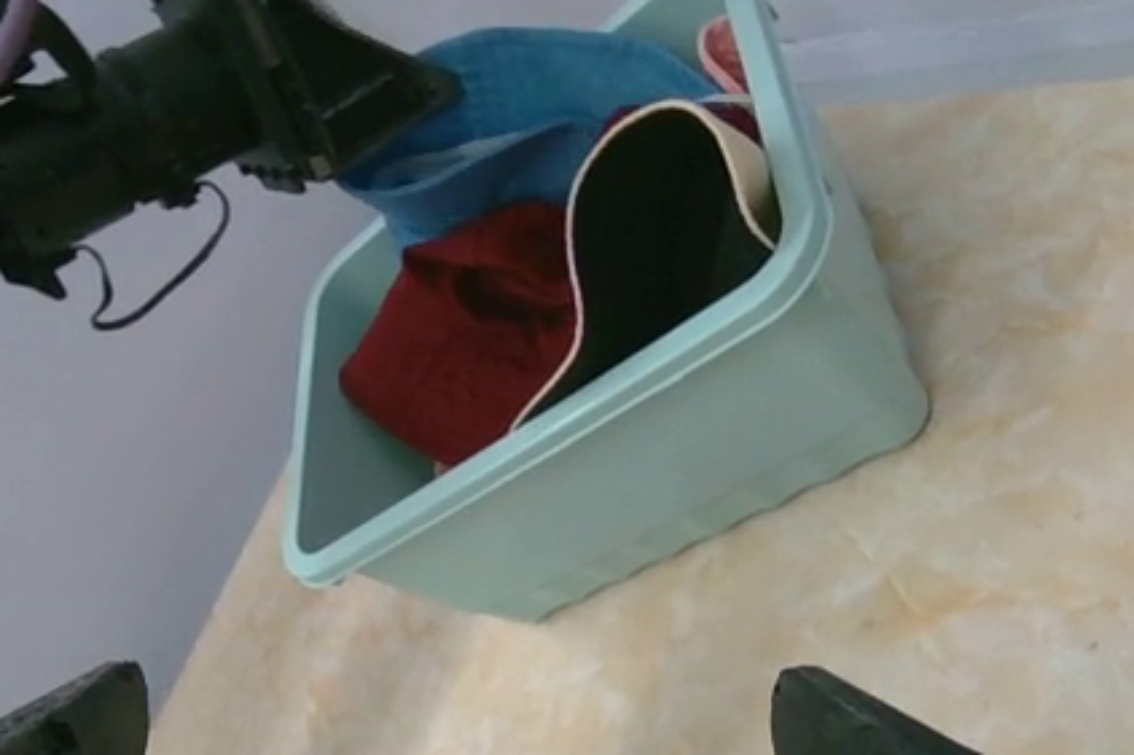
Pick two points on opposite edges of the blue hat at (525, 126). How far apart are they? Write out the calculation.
True span: about 7.9 cm
Opposite edges: (499, 27), (546, 200)
Span in pixels = sqrt((546 - 499)^2 + (200 - 27)^2) = 179 px
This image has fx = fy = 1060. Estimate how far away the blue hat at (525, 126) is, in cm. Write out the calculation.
Distance from the camera = focal length * true span / span in pixels = 1060 * 7.9 / 179 = 46.8 cm
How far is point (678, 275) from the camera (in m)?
0.38
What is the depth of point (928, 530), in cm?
43.0
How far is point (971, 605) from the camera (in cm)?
40.5
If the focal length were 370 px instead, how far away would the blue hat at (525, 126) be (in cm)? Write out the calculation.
Distance from the camera = focal length * true span / span in pixels = 370 * 7.9 / 179 = 16.3 cm
